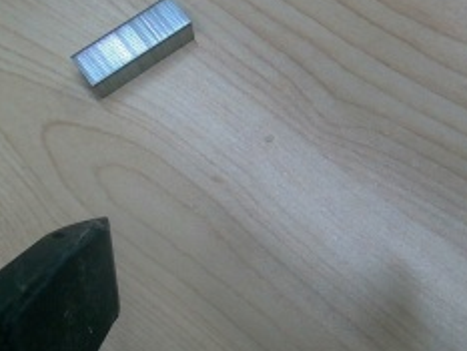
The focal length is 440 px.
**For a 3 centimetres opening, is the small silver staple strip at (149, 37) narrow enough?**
yes

